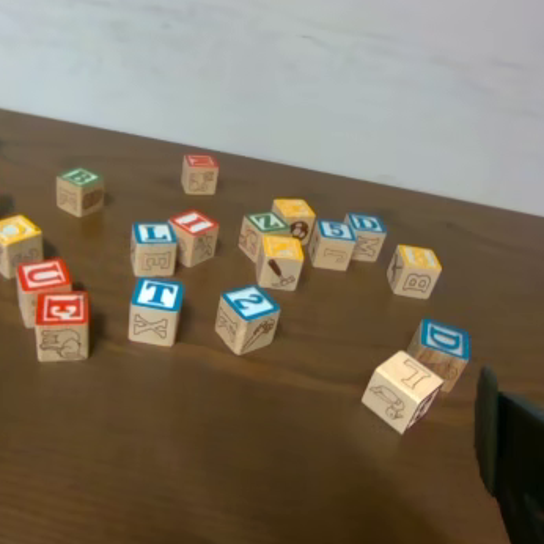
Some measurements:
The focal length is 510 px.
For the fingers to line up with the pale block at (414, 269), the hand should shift fifteen centimetres to the right.
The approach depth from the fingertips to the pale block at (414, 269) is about twenty-nine centimetres.
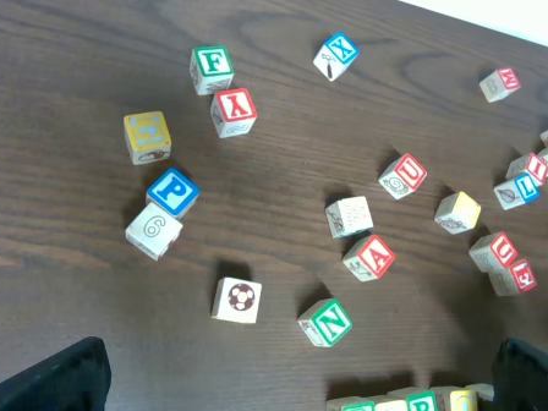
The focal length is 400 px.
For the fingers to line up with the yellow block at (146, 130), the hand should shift twelve centimetres to the left.
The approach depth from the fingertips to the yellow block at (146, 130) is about twenty-four centimetres.
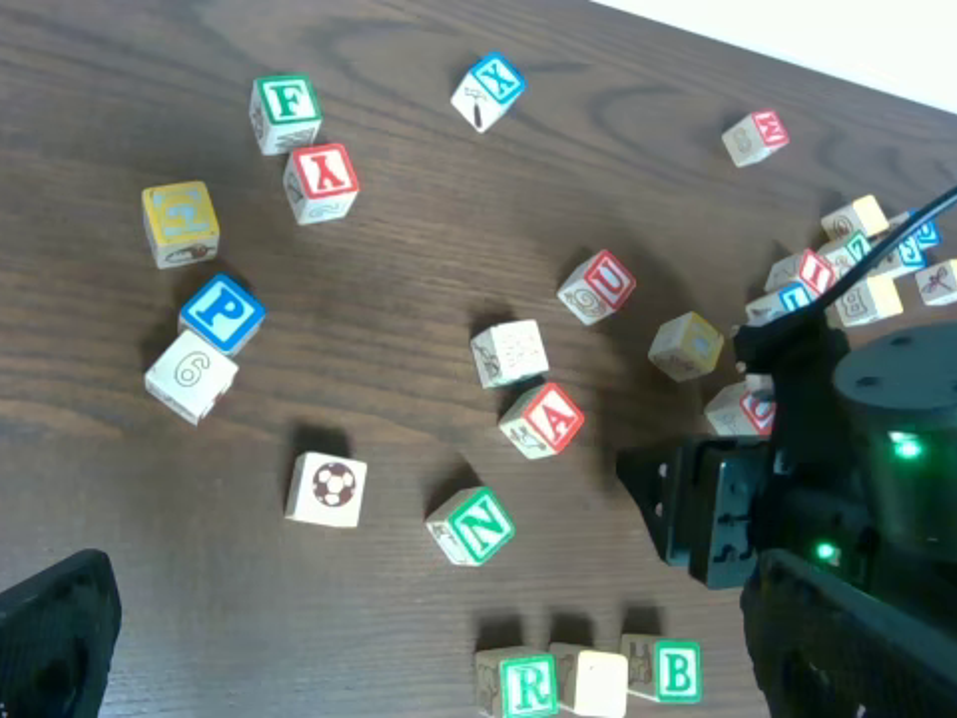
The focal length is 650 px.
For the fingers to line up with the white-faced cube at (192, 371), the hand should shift eleven centimetres to the left.
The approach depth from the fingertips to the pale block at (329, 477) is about eighteen centimetres.
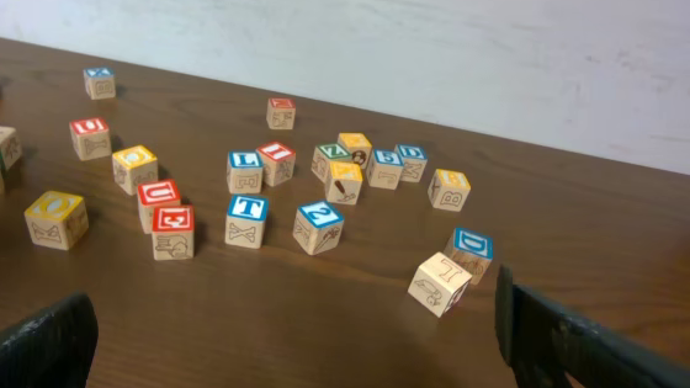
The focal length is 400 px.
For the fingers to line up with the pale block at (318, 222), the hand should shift two centimetres to the right.
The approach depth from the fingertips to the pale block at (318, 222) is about twenty centimetres.
